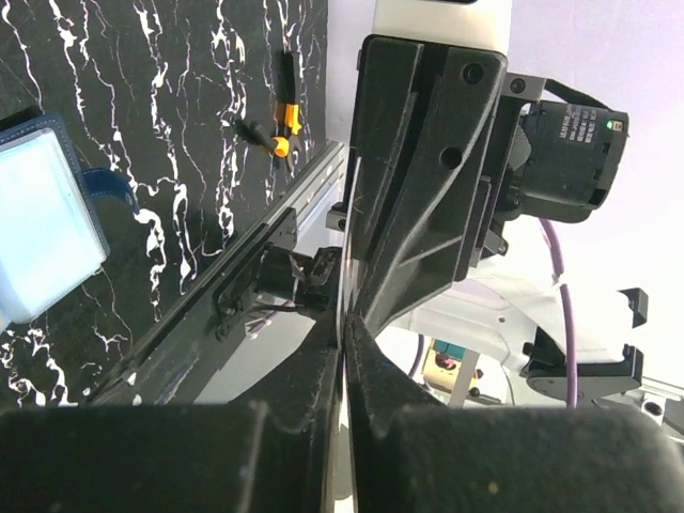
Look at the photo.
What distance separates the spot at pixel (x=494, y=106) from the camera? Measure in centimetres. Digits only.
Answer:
17
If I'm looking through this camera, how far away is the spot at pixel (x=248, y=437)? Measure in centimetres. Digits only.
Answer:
3
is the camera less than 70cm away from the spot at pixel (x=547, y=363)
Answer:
yes
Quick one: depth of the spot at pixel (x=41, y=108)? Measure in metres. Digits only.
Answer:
0.26
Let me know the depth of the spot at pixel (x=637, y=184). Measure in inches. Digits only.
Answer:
24
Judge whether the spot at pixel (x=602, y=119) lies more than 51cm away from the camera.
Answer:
no
